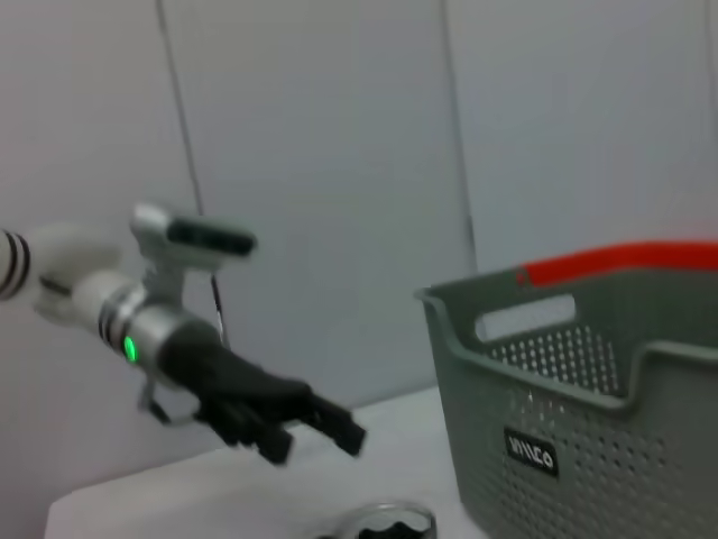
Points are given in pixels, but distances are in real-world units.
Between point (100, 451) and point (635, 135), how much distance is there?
69.2 centimetres

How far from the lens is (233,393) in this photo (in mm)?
493

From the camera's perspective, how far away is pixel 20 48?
0.77 meters

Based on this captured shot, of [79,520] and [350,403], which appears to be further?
[350,403]

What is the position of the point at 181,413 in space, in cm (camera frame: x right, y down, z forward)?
(-22.8, 17.5, 84.5)

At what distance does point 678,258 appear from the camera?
0.62 meters

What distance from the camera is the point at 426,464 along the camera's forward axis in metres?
0.70

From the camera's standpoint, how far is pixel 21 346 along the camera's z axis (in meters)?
0.79

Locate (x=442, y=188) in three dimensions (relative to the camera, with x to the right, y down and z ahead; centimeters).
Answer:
(10.6, -11.7, 94.0)

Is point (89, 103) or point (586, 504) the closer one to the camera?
point (586, 504)

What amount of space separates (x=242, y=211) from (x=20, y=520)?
0.45 meters

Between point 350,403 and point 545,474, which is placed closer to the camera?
point 545,474

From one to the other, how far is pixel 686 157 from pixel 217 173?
52.2 centimetres

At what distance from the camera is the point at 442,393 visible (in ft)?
1.87

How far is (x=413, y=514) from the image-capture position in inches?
23.77

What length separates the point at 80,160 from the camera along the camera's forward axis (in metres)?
0.79

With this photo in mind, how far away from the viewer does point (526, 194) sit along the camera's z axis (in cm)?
83.4

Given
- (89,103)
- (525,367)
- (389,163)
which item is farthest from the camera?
(389,163)

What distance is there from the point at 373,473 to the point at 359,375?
0.22 meters

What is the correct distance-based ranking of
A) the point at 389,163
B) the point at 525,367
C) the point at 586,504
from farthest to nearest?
the point at 389,163, the point at 525,367, the point at 586,504

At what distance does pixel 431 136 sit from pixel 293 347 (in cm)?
34.1

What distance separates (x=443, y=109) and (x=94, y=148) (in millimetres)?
450

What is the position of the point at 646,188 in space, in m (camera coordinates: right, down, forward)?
(0.273, -0.082, 0.665)
